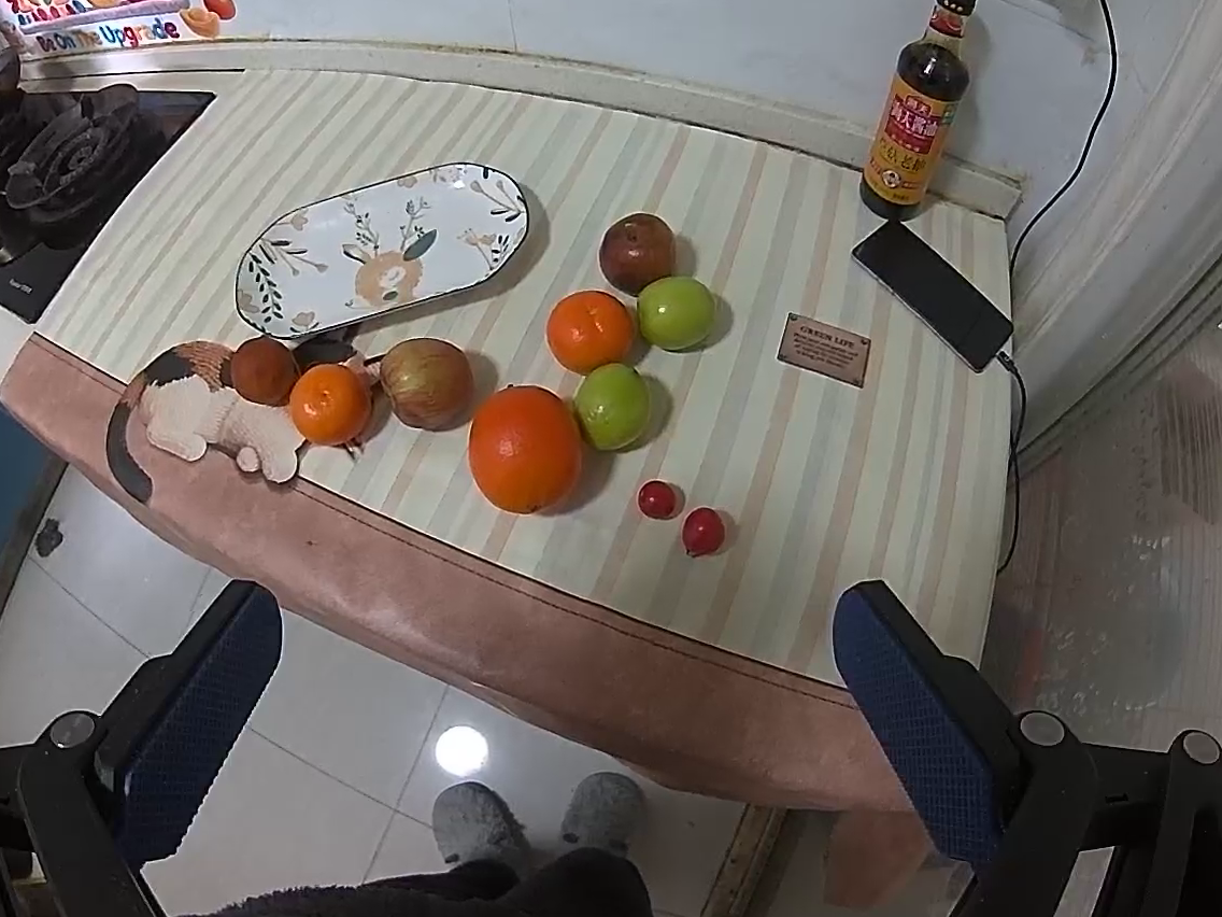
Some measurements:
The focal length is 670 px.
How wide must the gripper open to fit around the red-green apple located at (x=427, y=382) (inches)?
I'd say 2.7 in.

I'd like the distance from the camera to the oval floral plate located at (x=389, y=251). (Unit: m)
Somewhere near 0.585 m.

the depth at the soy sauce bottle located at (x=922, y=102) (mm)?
Approximately 444 mm.

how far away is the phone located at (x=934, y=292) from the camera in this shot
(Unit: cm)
Its depth is about 51.5 cm.

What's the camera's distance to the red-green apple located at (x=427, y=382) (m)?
Roughly 0.460 m.

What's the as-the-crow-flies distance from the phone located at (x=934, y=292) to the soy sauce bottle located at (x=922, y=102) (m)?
Around 0.167 m.

